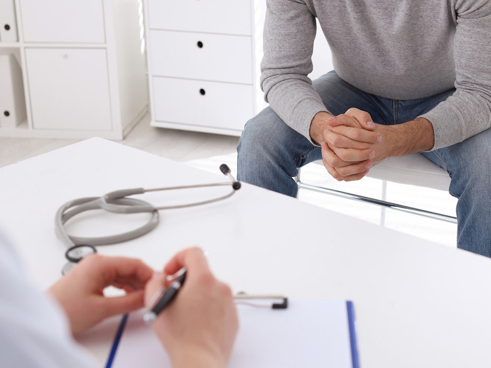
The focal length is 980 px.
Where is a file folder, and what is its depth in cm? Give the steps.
Location: (9, 90)
Endpoints: (4, 54), (13, 127)
Apparent size = sqrt((13 - 4)^2 + (127 - 54)^2) = 74 px
True size: about 26.3 cm
Distance = focal length * true size / apparent size = 980 * 26.3 / 74 = 348.3 cm
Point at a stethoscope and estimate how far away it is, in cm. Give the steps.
Location: (120, 207)
Endpoints: (57, 237), (233, 178)
Apparent size = sqrt((233 - 57)^2 + (237 - 178)^2) = 186 px
True size: about 27.4 cm
Distance = focal length * true size / apparent size = 980 * 27.4 / 186 = 144.4 cm
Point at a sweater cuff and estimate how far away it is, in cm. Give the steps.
Location: (444, 126)
Endpoints: (438, 104), (450, 145)
Apparent size = sqrt((450 - 438)^2 + (145 - 104)^2) = 43 px
True size: about 8.3 cm
Distance = focal length * true size / apparent size = 980 * 8.3 / 43 = 189.2 cm
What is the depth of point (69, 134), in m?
3.535
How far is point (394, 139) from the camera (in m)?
1.911
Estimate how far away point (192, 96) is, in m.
3.403
